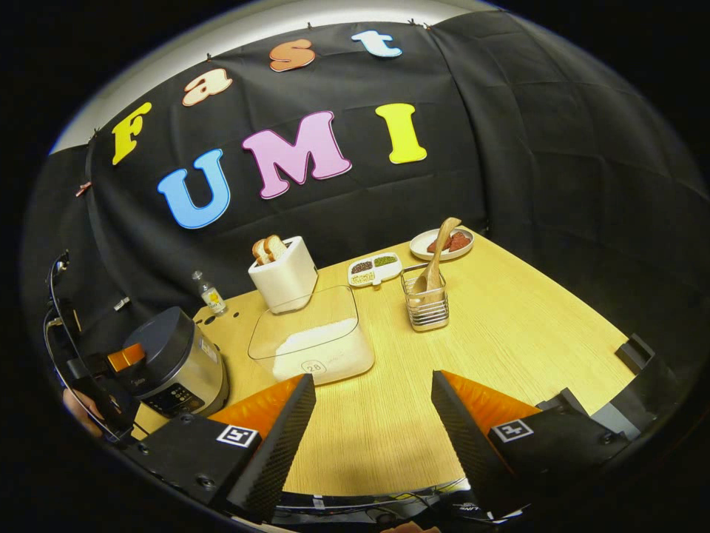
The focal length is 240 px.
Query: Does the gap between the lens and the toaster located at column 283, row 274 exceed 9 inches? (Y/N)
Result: Y
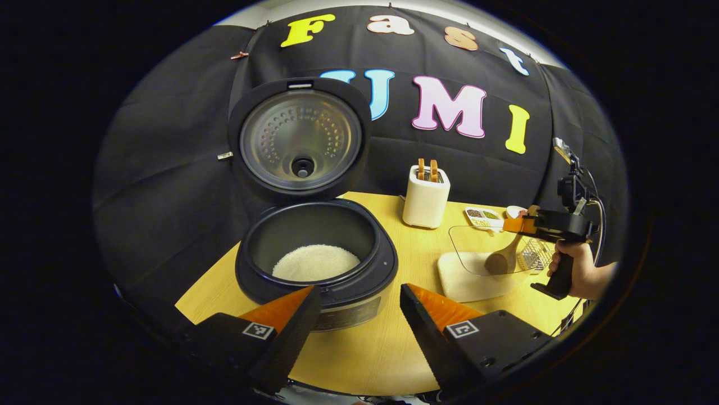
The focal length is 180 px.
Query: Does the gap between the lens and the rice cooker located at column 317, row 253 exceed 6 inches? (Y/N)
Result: Y
